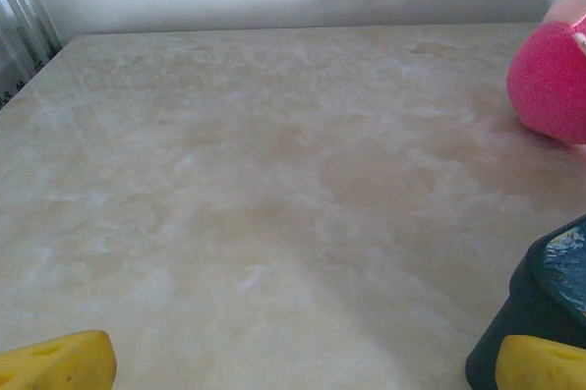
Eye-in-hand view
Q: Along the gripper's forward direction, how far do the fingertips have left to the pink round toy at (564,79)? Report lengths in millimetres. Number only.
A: 157
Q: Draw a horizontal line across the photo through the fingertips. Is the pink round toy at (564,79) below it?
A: no
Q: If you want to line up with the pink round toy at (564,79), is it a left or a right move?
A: right
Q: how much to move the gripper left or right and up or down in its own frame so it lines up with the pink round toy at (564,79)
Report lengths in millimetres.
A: right: 145, up: 45
